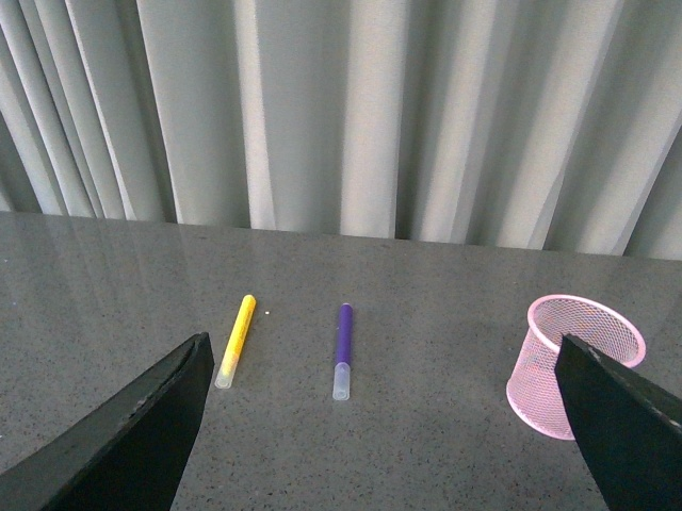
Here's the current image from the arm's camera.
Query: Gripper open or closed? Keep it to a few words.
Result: It's open
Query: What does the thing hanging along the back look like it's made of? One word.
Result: Fabric
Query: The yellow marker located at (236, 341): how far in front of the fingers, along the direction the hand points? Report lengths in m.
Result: 0.266
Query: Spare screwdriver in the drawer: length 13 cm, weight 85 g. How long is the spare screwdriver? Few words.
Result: 13 cm
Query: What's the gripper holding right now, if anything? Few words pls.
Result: Nothing, it's empty
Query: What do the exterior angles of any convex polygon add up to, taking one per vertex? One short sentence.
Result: They add up to 360 degrees.
